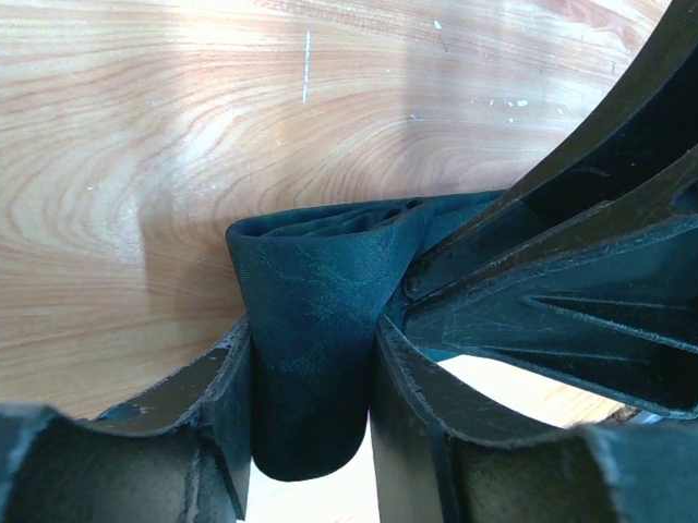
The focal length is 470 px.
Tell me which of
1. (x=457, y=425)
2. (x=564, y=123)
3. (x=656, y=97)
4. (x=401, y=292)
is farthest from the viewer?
(x=564, y=123)

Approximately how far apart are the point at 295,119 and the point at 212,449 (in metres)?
0.115

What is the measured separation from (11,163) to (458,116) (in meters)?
0.170

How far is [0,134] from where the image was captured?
0.104m

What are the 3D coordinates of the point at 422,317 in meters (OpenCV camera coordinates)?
(0.021, 0.016, 0.139)

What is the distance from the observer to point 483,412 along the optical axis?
0.249 feet

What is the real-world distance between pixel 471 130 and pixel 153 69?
143mm

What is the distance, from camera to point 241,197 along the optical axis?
14.6 centimetres

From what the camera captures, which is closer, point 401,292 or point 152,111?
point 152,111

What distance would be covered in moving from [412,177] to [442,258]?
5.4cm

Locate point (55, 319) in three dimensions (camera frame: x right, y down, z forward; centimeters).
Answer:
(-7.5, 1.5, 11.5)

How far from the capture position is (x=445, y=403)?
80 mm

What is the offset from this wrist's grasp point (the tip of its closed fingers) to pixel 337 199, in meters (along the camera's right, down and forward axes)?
(0.007, -0.041, 0.022)

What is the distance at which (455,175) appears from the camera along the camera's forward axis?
0.214 m

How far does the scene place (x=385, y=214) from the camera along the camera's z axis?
0.160 meters

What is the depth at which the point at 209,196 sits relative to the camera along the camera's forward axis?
0.139 m

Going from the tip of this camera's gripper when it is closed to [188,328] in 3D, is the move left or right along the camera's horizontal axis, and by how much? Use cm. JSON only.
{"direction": "left", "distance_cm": 3.8}

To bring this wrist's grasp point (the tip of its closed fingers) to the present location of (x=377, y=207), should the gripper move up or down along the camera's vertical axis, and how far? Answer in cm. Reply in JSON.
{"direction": "up", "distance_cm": 3.8}

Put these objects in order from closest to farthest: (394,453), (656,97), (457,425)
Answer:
(457,425), (394,453), (656,97)

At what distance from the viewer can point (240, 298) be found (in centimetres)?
15.0

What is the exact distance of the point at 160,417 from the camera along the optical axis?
0.219ft

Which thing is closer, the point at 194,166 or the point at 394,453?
the point at 394,453

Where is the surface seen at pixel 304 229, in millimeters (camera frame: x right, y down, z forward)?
(-13, -9, 133)

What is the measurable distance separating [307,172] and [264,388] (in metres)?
0.076

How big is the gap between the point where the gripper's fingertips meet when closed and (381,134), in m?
0.078

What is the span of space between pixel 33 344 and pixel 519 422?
113 millimetres

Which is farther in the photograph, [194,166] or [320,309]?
[194,166]
